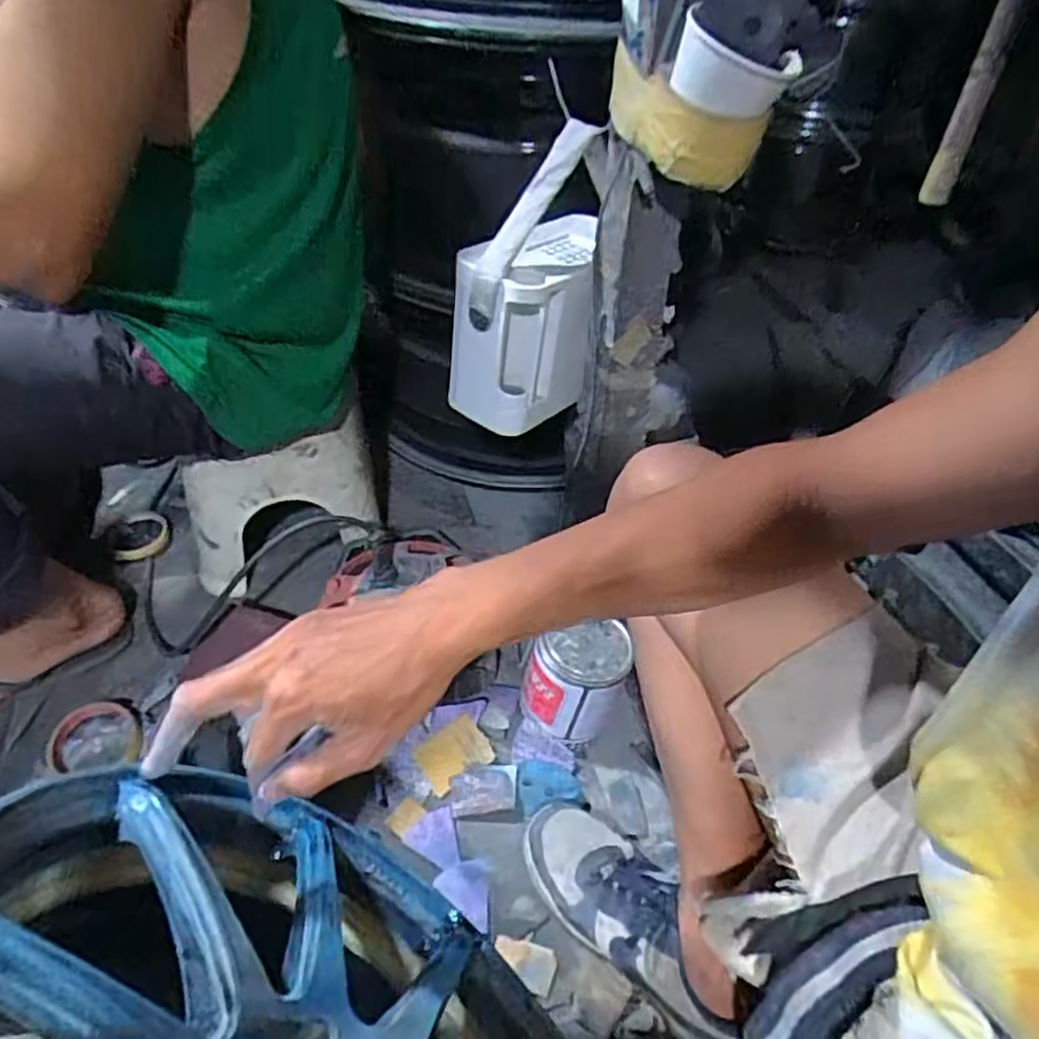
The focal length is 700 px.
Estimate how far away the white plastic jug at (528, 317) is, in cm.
69.0
